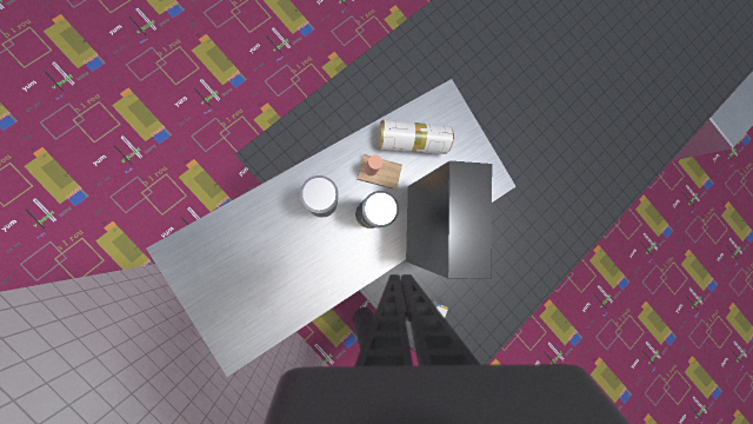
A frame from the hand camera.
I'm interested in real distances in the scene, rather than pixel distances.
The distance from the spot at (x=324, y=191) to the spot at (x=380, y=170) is 6.6 inches.
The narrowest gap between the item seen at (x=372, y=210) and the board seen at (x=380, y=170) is 1.2 inches.
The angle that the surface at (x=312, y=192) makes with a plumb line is 90 degrees.
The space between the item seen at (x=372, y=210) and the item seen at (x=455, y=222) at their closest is 1.8 inches.
